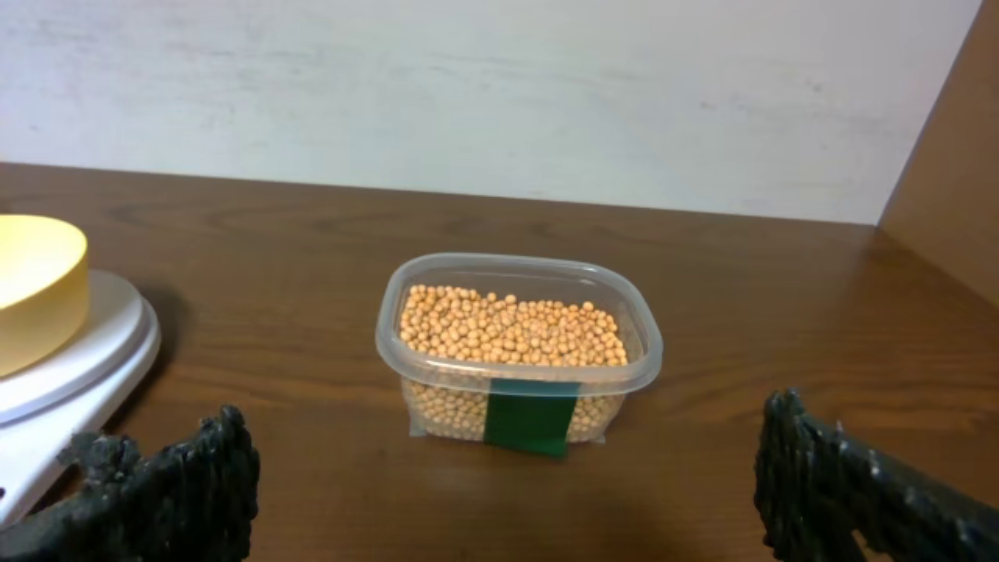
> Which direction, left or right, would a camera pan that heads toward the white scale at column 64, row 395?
left
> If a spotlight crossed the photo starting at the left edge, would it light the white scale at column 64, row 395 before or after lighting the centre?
before
